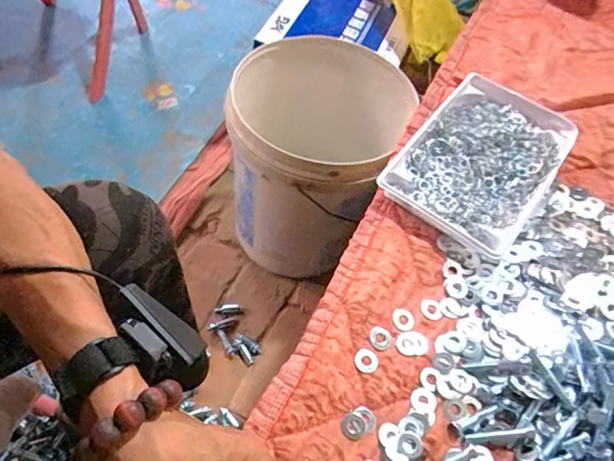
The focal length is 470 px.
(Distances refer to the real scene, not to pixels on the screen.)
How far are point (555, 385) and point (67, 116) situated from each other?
1.121 metres

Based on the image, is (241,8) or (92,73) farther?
(241,8)

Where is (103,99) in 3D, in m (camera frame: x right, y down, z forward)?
(-0.493, -0.316, 1.123)

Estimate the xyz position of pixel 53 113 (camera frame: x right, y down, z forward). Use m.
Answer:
(-0.610, -0.281, 1.103)

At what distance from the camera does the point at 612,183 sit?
0.580 m

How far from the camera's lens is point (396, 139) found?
850mm

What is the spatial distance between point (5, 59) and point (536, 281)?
123.2 cm

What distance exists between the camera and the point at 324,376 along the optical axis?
41.7 centimetres

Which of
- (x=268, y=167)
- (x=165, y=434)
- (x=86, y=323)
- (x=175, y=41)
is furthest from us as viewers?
(x=175, y=41)

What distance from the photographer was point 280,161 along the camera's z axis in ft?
2.271

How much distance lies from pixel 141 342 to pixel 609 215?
0.515 m

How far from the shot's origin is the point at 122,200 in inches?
15.53

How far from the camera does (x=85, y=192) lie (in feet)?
1.250

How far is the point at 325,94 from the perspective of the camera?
894 millimetres

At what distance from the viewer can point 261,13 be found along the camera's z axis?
127.1cm

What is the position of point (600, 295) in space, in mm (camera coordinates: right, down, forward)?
(276, 63, 464)

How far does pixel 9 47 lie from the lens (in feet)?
3.632

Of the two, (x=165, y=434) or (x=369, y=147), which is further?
(x=369, y=147)

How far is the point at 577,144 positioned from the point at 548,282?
208mm

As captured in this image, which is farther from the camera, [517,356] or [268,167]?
[268,167]

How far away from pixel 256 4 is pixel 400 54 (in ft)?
1.686

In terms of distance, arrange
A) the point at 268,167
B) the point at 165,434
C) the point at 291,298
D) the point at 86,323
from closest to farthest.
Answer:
the point at 165,434
the point at 86,323
the point at 268,167
the point at 291,298

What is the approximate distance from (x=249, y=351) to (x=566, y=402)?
1.893 feet
